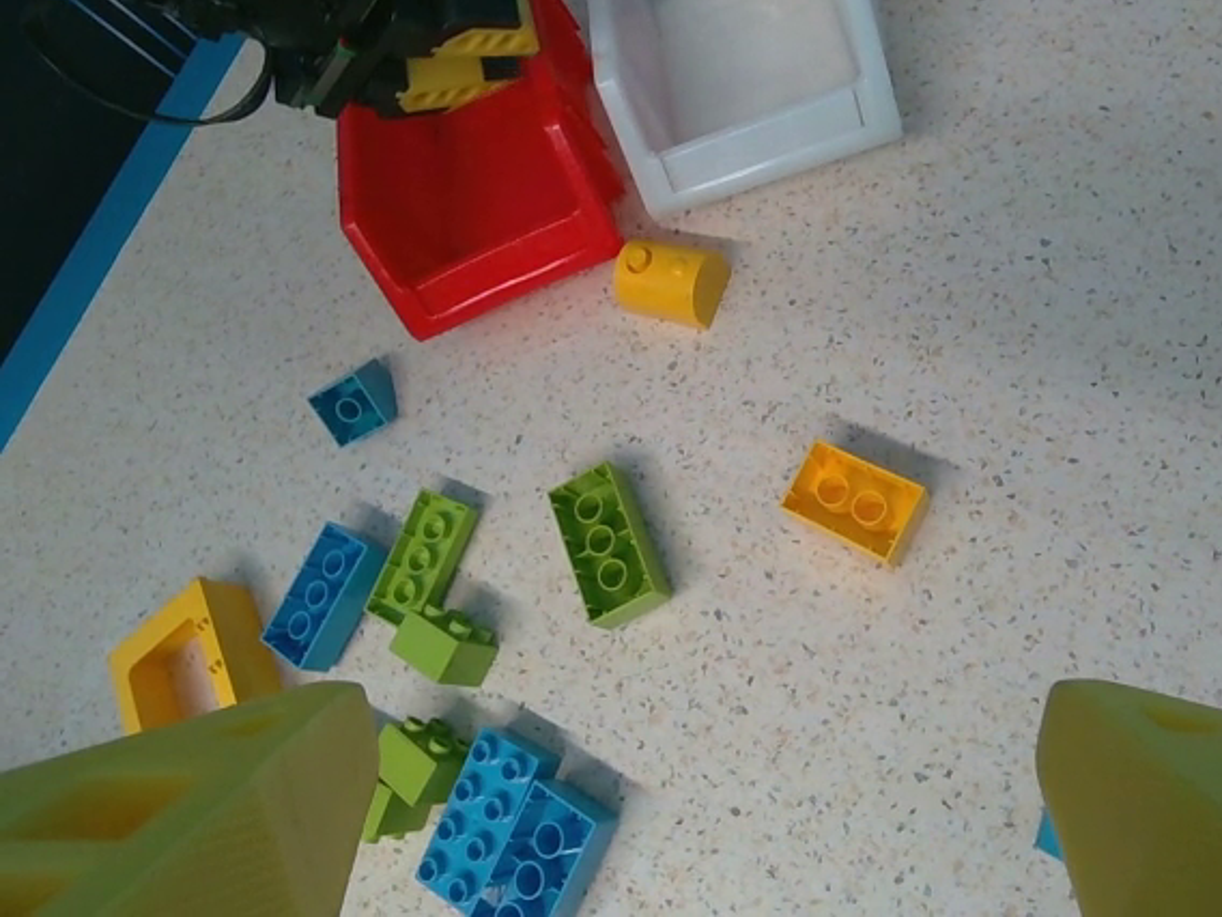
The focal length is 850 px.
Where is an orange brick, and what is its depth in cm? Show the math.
Position in the image: (855, 500)
Opposite edges: (796, 471), (915, 531)
Span in pixels = √((915 − 796)² + (531 − 471)²) = 133 px
True span ≈ 5.1 cm
Depth = focal length × true span ÷ span in pixels = 850 × 5.1 ÷ 133 = 32.6 cm
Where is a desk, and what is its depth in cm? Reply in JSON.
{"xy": [1119, 207], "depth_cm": 34.7}
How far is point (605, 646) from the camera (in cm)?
36.1
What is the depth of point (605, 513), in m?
0.363
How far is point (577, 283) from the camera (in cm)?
43.6
